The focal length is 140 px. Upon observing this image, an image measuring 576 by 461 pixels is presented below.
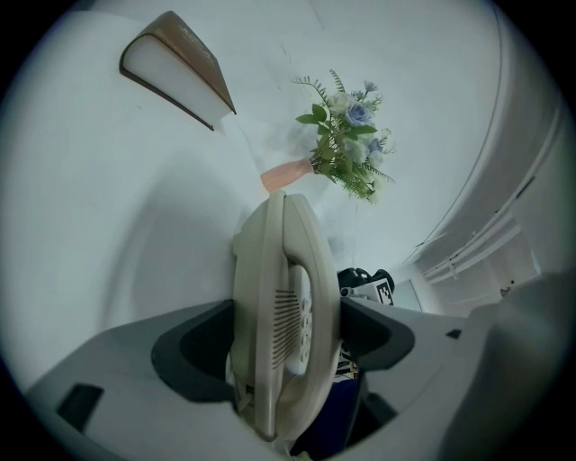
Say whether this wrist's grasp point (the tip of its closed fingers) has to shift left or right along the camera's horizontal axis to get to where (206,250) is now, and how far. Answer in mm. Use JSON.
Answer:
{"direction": "left", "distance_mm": 82}

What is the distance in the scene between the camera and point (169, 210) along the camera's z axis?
0.285 ft

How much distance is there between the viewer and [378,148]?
0.737 ft

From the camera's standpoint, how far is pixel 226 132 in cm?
22.0

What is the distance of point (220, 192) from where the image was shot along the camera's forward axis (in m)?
0.161

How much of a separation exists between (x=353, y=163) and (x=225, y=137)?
0.254 m

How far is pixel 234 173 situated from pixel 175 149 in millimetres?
114

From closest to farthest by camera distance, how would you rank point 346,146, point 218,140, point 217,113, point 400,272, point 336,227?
point 217,113
point 218,140
point 346,146
point 336,227
point 400,272

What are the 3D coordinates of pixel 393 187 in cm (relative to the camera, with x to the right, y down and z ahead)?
(54.0, -22.1, 56.8)

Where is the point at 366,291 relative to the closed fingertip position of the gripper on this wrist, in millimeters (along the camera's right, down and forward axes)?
(137, 56, 105)

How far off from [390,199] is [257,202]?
740 millimetres

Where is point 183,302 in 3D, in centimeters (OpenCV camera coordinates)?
(-7.1, 4.9, 7.4)

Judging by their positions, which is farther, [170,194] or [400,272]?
[400,272]

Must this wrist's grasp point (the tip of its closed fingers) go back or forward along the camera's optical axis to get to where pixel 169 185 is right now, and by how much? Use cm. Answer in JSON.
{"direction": "back", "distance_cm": 1.9}

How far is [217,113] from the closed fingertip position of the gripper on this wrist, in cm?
24.8

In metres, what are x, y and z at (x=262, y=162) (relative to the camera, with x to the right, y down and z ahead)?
(-0.077, -0.217, 0.398)

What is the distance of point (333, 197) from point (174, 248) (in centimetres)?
59.8

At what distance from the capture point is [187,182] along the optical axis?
0.366ft

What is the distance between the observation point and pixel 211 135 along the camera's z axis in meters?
0.170

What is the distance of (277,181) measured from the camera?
329 mm

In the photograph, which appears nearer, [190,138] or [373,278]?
[190,138]

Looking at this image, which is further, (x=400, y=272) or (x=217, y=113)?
(x=400, y=272)

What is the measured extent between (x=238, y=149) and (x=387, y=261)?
2.201 m

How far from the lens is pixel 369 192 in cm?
32.6

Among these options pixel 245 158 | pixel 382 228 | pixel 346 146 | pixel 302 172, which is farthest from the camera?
pixel 382 228

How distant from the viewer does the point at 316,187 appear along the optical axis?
1.709 feet

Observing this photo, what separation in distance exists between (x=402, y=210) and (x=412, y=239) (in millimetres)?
828
